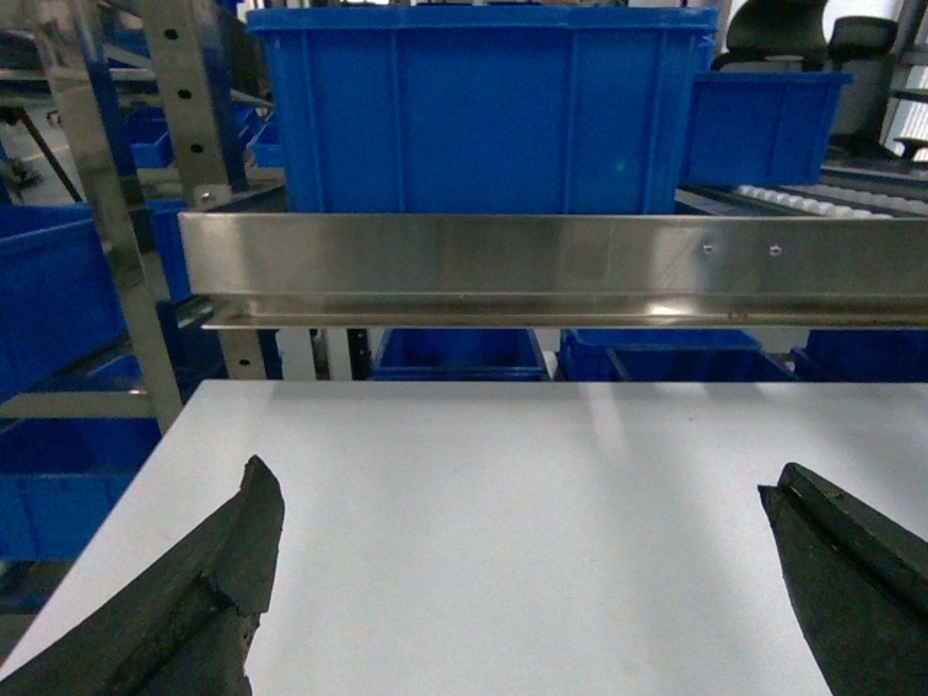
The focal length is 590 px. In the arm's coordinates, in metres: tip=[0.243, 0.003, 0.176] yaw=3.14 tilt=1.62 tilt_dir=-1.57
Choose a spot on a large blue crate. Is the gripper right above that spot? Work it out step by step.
Large blue crate: pixel (416, 109)
Going straight down, the gripper lands: below the image
Offset right in the image ~ -0.055 m
Offset up in the image ~ 0.424 m
Image right, in the arm's axes = (cos(yaw), sin(yaw)) = (cos(3.14), sin(3.14)) = (-1.000, 0.002)
Image up, in the arm's axes = (-sin(yaw), cos(yaw)) = (-0.002, -1.000)
Move = offset right * image right + offset up * image up = -0.055 * (-1.000, 0.002) + 0.424 * (-0.002, -1.000) = (0.054, -0.424) m
New position = tip + move = (0.243, 0.003) + (0.054, -0.424) = (0.297, -0.421) m
Length of the move = sqrt(0.054**2 + (-0.424)**2) = 0.427 m
Lined up (within 0.02 m)? 0.427 >= 0.02, so no
